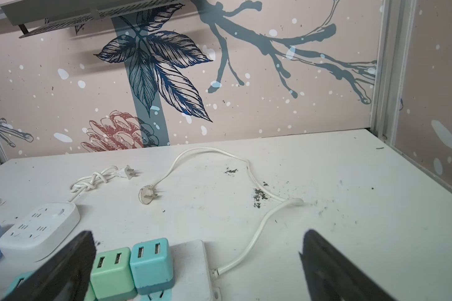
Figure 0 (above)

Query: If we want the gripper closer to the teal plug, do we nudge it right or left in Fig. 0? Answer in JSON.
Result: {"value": "left"}
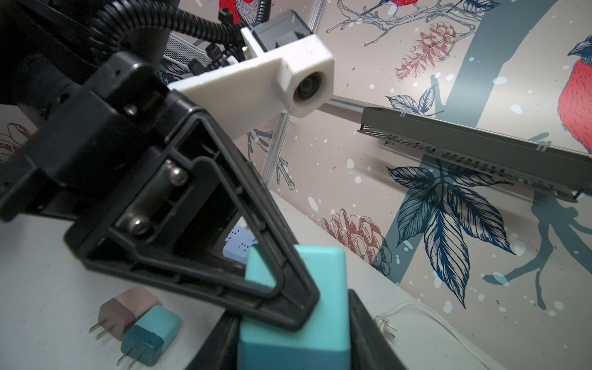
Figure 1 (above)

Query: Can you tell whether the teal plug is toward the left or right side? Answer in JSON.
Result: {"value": "left"}
